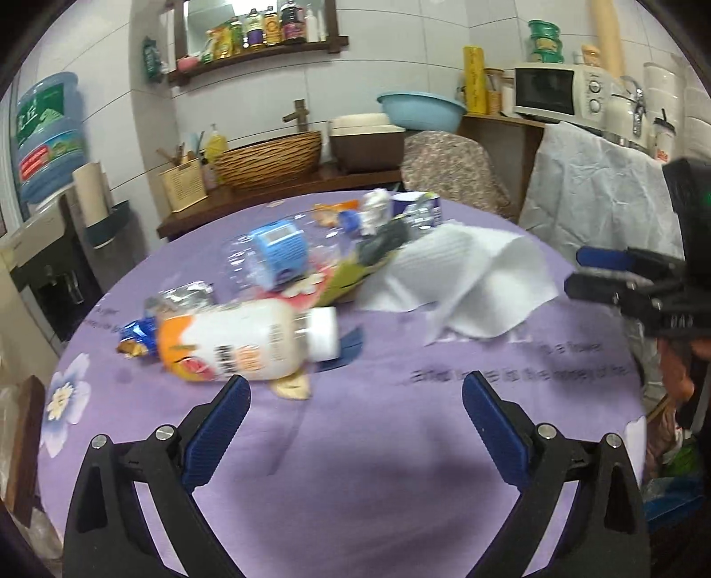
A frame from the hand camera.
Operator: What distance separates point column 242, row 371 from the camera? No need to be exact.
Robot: 7 inches.
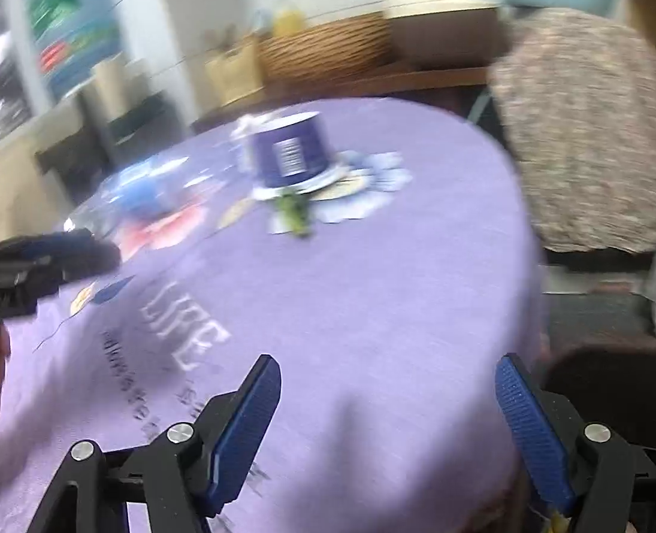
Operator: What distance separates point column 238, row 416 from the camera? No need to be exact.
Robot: 3 inches.
